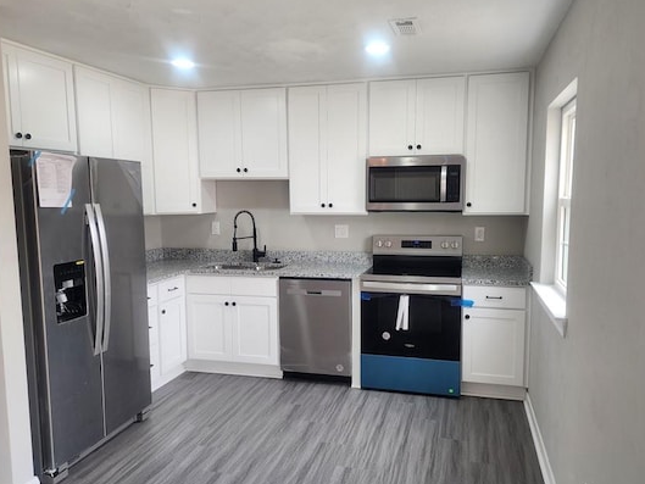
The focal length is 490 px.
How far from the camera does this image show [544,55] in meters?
3.11

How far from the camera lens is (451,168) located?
3630 mm

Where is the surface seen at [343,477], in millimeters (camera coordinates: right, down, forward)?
(112, 1267, 2580)

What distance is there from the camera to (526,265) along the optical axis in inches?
144

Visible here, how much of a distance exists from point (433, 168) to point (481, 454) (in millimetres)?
2005

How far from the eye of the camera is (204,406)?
3495mm

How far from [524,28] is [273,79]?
6.33 feet

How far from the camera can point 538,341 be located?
294 cm

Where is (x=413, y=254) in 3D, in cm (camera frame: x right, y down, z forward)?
(77, 10, 406)

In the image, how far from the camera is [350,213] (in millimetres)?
3979

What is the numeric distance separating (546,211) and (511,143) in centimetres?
88

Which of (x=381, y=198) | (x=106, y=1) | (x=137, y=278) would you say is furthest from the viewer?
(x=381, y=198)

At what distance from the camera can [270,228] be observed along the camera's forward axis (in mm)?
4519

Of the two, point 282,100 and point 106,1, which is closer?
point 106,1

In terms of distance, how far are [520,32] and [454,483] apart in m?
2.47

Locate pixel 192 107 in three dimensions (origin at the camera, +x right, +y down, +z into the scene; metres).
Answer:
(-1.11, -1.14, 4.21)

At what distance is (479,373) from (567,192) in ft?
4.80

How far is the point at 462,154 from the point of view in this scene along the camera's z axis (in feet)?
12.1

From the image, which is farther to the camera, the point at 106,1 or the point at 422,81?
the point at 422,81

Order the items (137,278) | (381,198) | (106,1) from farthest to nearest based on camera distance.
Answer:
(381,198) → (137,278) → (106,1)

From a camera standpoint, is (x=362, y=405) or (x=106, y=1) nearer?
(x=106, y=1)

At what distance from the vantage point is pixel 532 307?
3214mm

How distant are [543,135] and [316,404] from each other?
7.79ft
